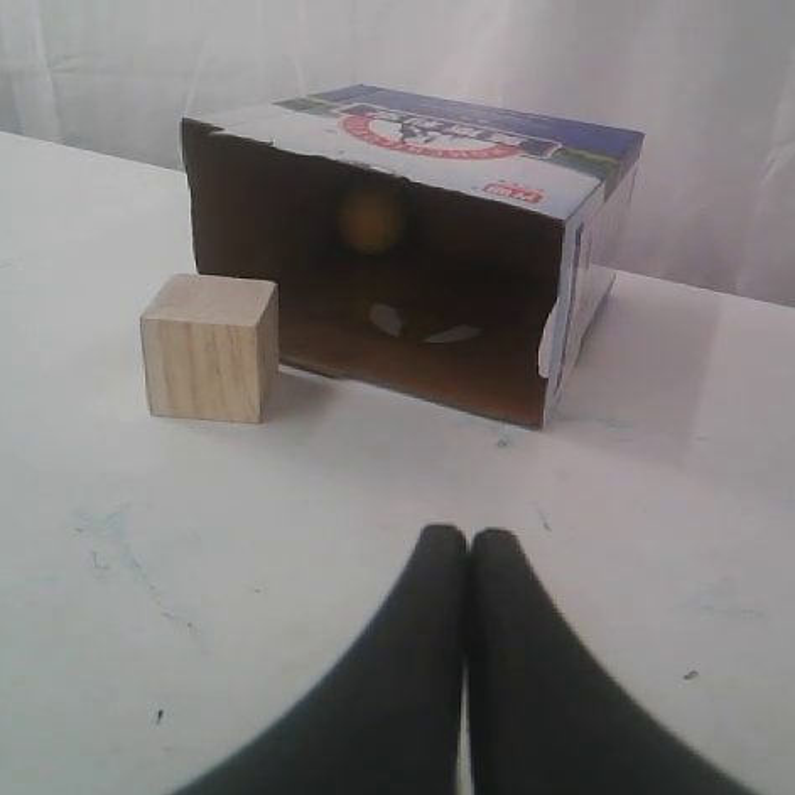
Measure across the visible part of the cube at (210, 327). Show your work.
Real span ≈ 8.1 cm
Edges: (204, 419), (214, 277)
Span in the image = √((214 − 204)² + (419 − 277)²) = 142 px
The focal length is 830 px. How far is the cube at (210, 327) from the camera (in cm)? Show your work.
Distance from the camera = focal length × real span ÷ span in the image = 830 × 8.1 ÷ 142 = 47.3 cm
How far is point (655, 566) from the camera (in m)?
0.399
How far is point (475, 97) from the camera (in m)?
0.786
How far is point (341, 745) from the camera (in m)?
0.066
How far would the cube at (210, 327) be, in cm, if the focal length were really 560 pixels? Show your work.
Distance from the camera = focal length × real span ÷ span in the image = 560 × 8.1 ÷ 142 = 31.9 cm
